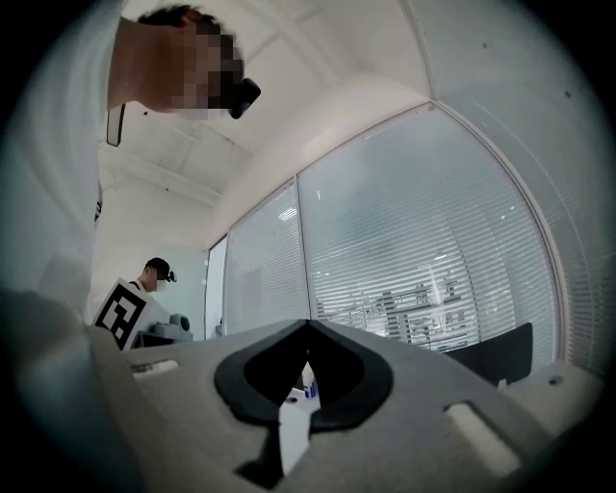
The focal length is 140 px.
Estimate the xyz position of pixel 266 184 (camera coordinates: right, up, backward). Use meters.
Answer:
(-0.422, 0.619, -1.361)

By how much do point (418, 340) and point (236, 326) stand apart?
138.2 cm

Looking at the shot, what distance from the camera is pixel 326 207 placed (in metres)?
0.87

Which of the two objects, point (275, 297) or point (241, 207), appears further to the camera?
point (241, 207)

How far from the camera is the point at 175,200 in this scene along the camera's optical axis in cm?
198.1

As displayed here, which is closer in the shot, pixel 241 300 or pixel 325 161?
pixel 325 161

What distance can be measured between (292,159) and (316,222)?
2.435 feet

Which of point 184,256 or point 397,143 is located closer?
point 397,143

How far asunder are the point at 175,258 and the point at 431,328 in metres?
2.88

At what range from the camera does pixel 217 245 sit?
1.99 m

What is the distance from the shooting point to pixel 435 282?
1.464 ft

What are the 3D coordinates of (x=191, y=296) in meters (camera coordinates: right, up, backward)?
(-1.762, -0.752, -1.776)

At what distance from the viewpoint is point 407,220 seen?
566 millimetres

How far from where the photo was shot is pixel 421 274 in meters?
0.49

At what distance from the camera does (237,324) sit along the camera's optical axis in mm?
1165

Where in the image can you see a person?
(155, 273)

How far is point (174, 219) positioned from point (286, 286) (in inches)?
96.42

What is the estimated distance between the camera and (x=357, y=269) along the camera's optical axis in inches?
26.28
